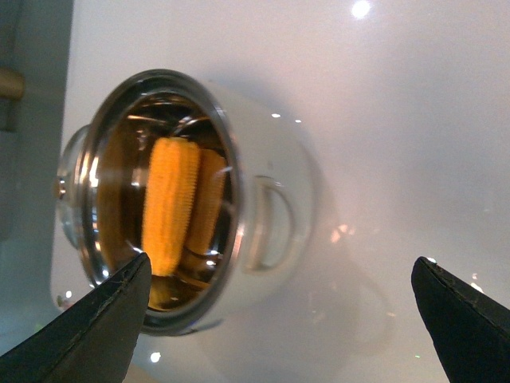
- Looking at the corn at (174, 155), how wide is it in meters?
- Roughly 0.045 m
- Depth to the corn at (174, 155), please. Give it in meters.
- Roughly 0.300 m
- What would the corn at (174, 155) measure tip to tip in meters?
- Roughly 0.142 m
